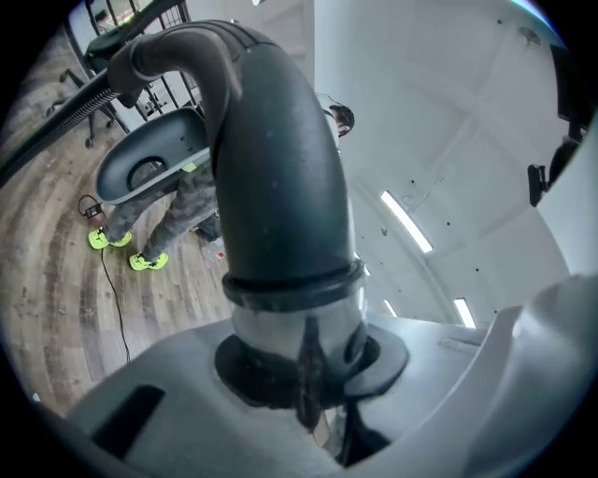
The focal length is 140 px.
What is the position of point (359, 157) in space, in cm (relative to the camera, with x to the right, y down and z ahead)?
(137.1, -187.1, 289.4)

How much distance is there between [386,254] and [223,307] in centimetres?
397.7

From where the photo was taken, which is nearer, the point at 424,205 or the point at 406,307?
the point at 424,205

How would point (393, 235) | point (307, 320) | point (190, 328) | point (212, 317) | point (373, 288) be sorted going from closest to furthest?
point (307, 320), point (190, 328), point (212, 317), point (393, 235), point (373, 288)

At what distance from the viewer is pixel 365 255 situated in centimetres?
459.4

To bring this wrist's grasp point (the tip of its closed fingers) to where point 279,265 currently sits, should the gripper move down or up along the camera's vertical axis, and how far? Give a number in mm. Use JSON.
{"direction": "up", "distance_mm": 42}

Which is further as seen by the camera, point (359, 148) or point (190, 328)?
point (359, 148)

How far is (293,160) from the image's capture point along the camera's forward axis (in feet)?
0.18

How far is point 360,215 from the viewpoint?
401.1 centimetres

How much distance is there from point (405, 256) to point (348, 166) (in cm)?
261.4

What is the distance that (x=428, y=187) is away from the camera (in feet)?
6.20

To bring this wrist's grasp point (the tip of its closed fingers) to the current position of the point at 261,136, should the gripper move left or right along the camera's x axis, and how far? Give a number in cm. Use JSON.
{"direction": "left", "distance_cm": 2.5}

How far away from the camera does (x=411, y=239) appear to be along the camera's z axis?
2.64 m

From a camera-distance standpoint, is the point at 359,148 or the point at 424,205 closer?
the point at 424,205

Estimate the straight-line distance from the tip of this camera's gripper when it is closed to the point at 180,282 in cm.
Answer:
139.5

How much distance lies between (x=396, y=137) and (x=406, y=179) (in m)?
0.82

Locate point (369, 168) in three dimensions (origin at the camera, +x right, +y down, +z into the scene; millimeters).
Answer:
(1622, -1620, 2928)

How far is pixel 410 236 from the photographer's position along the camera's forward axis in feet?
8.68

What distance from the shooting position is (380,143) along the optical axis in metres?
2.33

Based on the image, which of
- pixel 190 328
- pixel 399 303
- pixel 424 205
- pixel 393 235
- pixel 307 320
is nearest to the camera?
pixel 307 320

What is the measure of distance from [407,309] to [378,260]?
1805 millimetres

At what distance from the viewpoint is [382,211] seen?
123.75 inches

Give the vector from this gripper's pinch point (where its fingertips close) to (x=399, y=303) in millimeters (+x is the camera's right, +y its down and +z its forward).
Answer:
(3155, 2089, 3605)

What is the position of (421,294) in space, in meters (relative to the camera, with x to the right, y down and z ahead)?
(3.080, 1.463, 2.774)

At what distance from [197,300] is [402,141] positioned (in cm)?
372.4

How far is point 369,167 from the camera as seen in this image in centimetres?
291.7

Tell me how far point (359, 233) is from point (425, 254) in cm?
220.4
